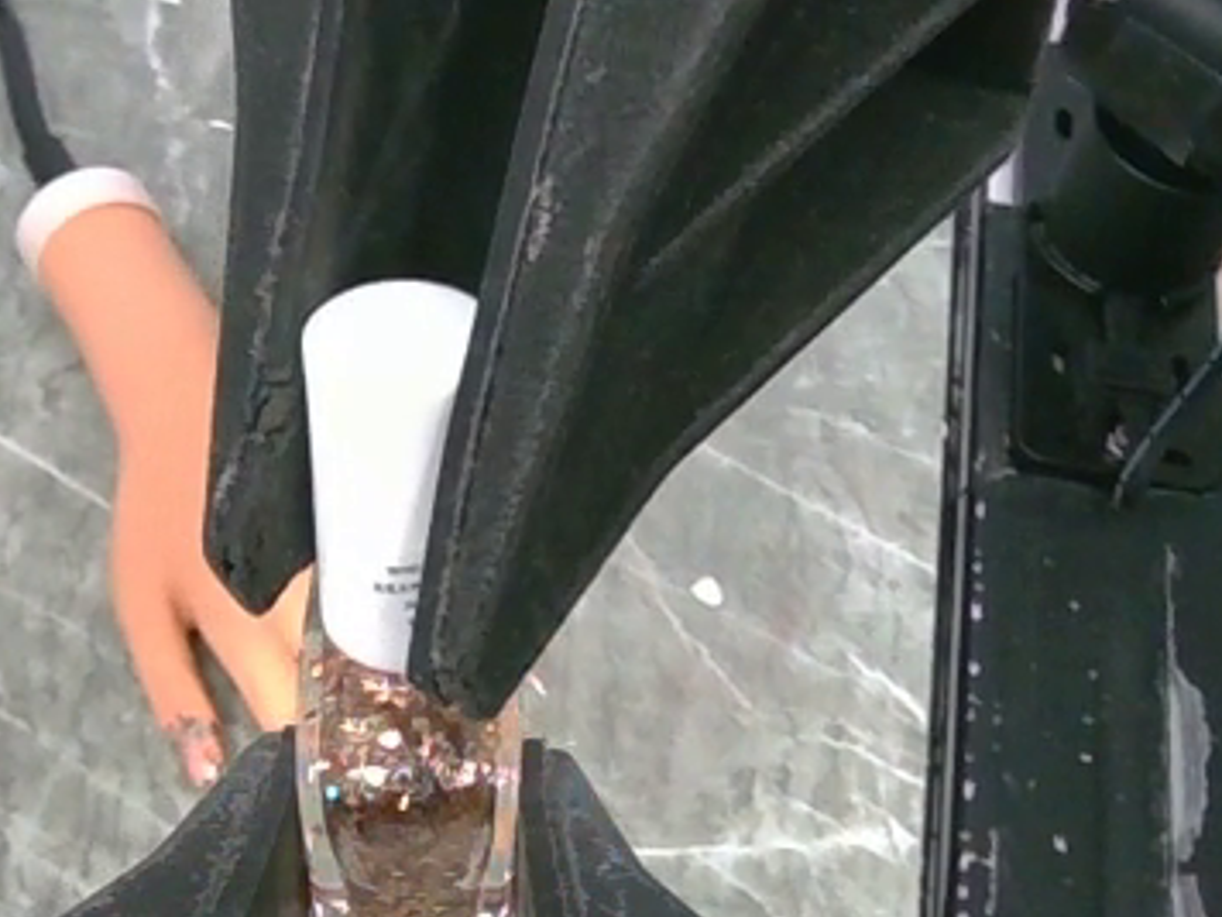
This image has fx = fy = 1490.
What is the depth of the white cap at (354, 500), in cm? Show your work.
Actual size ~ 3.0 cm
Edge pixels: (328, 638), (396, 284)
Apparent size = sqrt((396 - 328)**2 + (638 - 284)**2) = 360 px
Depth = focal length * actual size / apparent size = 1490 * 3.0 / 360 = 12.4 cm
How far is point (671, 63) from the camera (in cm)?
9.8
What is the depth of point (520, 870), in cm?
12.6
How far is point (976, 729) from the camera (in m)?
0.454
